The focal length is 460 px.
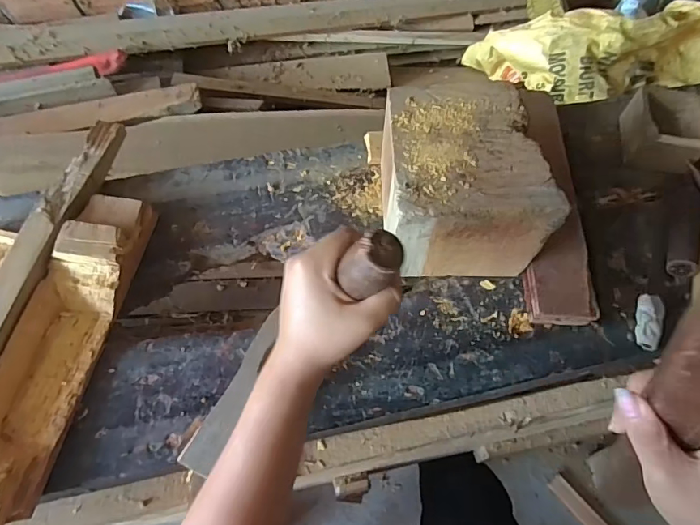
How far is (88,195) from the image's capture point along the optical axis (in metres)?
0.597

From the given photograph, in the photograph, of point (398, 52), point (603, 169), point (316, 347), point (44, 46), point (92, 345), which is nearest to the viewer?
point (316, 347)

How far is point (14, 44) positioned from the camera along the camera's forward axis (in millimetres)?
1115

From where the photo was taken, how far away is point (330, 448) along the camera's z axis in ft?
1.781

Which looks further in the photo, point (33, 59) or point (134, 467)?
point (33, 59)

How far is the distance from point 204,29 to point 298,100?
0.992 ft

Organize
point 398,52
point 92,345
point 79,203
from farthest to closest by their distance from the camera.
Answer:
point 398,52 > point 79,203 > point 92,345

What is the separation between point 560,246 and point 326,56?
3.507 feet

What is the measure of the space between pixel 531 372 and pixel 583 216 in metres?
0.225

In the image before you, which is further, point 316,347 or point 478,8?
point 478,8

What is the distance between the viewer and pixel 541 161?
1.523 feet

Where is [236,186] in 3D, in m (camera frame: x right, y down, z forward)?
(-0.158, -0.106, 0.641)

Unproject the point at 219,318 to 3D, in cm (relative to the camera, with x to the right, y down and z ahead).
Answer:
(-29.2, 12.6, 102.2)

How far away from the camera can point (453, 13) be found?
139.0 centimetres

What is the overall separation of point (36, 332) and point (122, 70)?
0.920 meters

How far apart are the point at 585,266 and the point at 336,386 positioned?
0.328 meters

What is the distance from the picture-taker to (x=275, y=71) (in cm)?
134.1

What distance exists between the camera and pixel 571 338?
0.540 meters

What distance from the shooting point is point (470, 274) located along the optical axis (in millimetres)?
565

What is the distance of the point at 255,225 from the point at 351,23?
36.52 inches

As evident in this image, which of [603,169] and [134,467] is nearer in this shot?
[134,467]

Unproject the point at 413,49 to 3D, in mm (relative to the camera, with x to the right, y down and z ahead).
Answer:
(194, -650, 1394)

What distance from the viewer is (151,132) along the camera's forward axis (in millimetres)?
967
